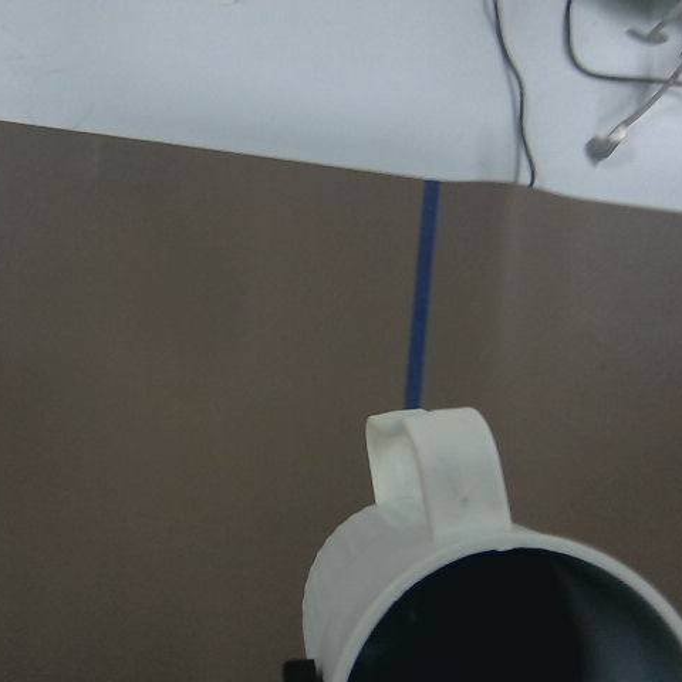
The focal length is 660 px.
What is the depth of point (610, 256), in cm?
43.8
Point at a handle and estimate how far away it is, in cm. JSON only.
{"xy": [436, 458], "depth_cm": 17.8}
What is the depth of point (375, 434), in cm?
21.5
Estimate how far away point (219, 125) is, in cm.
57.1
